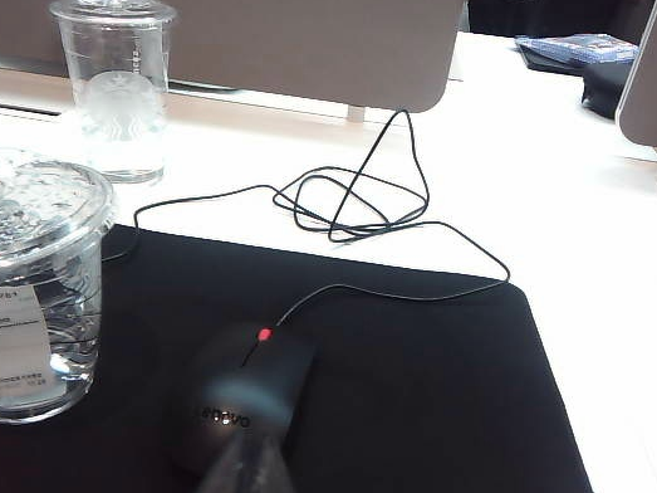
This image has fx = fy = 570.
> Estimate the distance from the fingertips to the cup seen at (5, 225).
Roughly 17.7 centimetres.
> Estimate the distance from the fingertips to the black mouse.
Roughly 17.9 centimetres.
